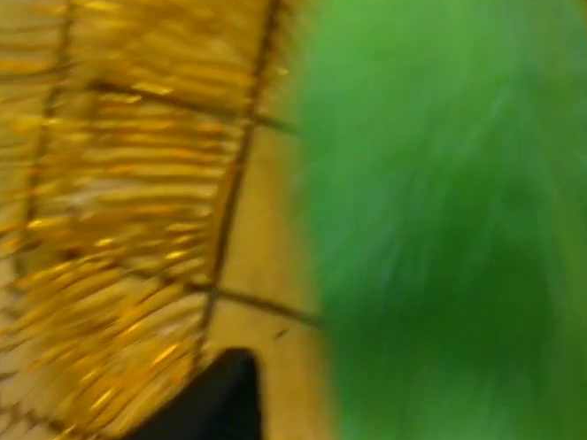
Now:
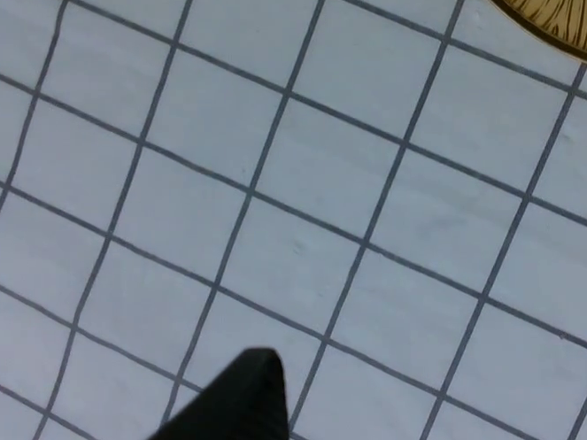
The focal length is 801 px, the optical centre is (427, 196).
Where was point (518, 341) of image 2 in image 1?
out of view
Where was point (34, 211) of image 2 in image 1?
out of view
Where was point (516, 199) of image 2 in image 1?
out of view
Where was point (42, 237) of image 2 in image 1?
out of view
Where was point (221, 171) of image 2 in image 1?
out of view
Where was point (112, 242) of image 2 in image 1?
out of view
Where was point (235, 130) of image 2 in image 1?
out of view
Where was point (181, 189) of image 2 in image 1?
out of view
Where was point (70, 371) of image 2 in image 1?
out of view
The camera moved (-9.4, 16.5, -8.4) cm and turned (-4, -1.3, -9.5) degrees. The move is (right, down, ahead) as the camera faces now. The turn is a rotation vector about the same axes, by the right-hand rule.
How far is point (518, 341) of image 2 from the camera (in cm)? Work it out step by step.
Match in image 1: out of view, so can't triangulate
Depth ≈ 29.0 cm
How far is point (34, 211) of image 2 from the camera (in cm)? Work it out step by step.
Match in image 1: out of view, so can't triangulate
Depth ≈ 32.5 cm
